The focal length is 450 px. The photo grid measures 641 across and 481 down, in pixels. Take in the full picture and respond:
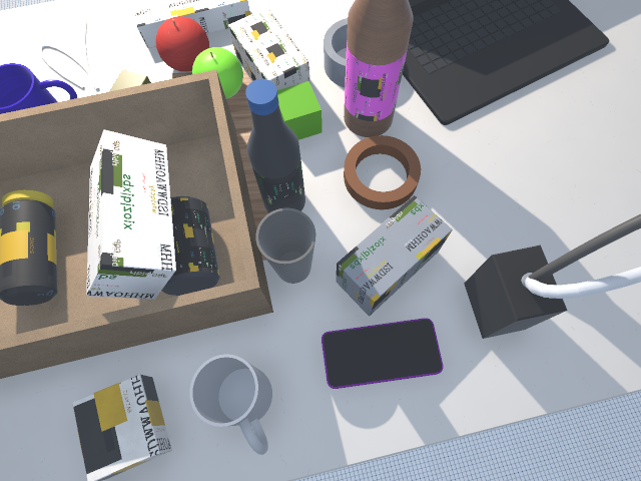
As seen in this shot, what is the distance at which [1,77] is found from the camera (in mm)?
655

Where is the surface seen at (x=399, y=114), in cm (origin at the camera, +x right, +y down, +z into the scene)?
(12.2, -19.5, 69.7)

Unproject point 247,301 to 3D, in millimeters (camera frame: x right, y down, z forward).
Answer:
(-82, 69, 510)

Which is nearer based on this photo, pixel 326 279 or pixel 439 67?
pixel 326 279

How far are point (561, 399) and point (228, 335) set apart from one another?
1.360 feet

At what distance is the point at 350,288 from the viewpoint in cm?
55.9

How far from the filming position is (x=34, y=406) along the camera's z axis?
55.2cm

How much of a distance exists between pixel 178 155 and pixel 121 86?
0.484 feet

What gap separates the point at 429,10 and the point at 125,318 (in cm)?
67.3

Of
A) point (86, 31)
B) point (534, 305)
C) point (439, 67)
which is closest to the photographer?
point (534, 305)

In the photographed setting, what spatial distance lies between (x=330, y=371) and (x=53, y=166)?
49.8cm

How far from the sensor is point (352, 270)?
0.52 meters

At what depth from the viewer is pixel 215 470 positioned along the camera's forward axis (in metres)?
0.52

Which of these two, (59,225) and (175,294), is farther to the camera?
(59,225)

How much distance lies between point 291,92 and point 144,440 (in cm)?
48.3

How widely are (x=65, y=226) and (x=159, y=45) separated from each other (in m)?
0.30

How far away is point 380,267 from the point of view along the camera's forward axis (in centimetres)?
52.4

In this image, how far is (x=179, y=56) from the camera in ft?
2.23

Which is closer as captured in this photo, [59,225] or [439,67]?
[59,225]

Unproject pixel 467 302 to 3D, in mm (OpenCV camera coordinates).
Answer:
(191, 80, 587)

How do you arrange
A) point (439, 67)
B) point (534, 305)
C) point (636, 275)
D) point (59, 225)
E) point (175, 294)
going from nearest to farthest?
point (636, 275)
point (534, 305)
point (175, 294)
point (59, 225)
point (439, 67)

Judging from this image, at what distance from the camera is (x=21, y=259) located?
21.73 inches

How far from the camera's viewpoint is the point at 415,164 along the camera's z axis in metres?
0.64
